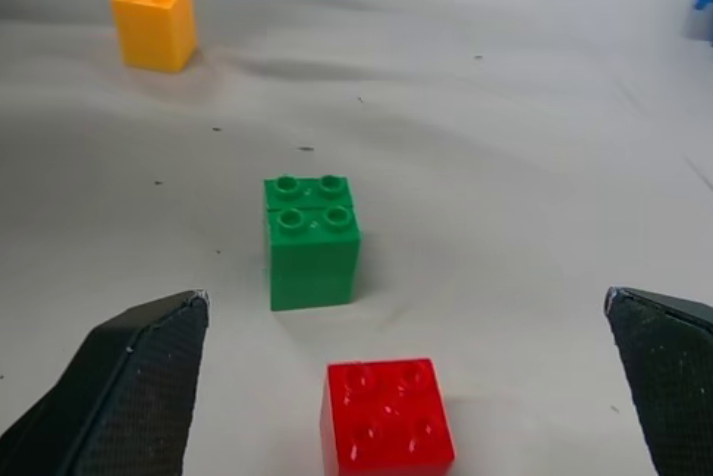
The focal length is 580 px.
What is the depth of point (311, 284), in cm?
19.6
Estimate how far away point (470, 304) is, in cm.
21.3
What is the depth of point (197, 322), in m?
0.097
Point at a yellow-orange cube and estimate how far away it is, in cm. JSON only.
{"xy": [154, 18], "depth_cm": 26.8}
